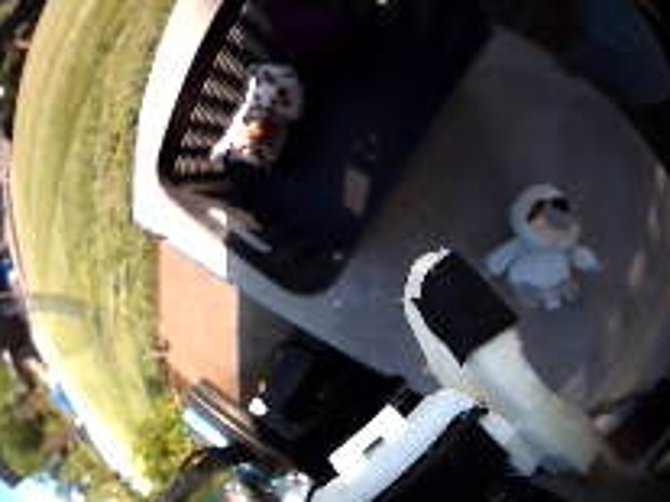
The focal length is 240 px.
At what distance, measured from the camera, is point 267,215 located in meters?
0.390

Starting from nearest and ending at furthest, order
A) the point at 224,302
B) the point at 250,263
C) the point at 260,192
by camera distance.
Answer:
the point at 250,263
the point at 260,192
the point at 224,302

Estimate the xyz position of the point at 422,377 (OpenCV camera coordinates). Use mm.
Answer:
(164, 222, 401)

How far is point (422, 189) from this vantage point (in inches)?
12.91

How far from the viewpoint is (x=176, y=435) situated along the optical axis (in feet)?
4.378

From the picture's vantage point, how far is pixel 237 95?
0.327m

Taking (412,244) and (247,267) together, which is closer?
(412,244)

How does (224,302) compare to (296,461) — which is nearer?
(296,461)

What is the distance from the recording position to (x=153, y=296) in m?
1.477

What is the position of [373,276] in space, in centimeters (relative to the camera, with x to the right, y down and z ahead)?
(6.1, 3.9, 38.2)

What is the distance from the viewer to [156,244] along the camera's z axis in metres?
1.320

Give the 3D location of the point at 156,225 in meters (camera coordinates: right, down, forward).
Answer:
(-0.440, -0.076, 0.516)

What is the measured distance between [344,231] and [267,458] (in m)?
0.394

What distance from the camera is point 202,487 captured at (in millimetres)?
198

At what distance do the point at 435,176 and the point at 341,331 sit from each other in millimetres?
295

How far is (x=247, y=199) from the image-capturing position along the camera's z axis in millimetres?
400

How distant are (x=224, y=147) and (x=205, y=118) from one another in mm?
65

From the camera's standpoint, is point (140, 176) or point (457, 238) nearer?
point (457, 238)

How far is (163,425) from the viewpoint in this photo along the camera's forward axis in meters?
1.356

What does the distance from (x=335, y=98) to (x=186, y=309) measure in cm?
154.5

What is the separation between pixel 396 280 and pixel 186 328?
161.3 centimetres

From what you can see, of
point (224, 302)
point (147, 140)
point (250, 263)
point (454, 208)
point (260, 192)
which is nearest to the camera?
point (250, 263)

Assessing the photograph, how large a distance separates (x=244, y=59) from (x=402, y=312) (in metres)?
0.451
